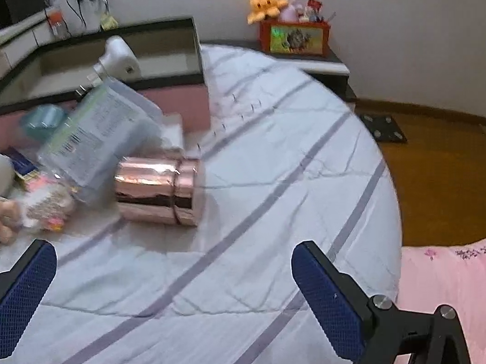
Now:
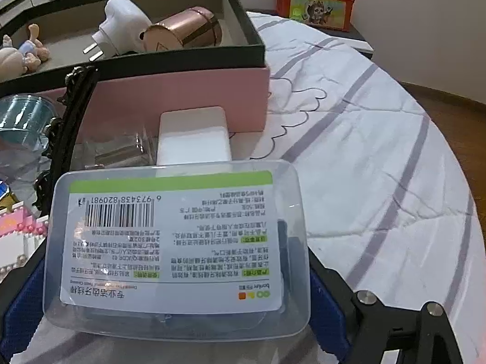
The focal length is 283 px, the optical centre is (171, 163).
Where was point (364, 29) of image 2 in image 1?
[341, 53]
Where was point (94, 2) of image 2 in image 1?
[95, 41]
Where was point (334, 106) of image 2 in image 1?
[265, 110]
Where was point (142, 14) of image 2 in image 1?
[131, 53]
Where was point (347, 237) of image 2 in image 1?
[260, 185]
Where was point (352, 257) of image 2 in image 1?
[261, 197]
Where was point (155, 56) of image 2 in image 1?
[136, 81]
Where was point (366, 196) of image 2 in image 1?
[277, 162]
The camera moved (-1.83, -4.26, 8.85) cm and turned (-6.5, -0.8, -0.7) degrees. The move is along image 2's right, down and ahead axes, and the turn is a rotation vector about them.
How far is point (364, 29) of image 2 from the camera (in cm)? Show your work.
Same point in image 1: (341, 53)
Lens distortion: too large to triangulate
Depth ≈ 109.3 cm
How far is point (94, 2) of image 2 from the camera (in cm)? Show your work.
Same point in image 1: (95, 41)
Lens distortion: too large to triangulate
Depth ≈ 32.0 cm
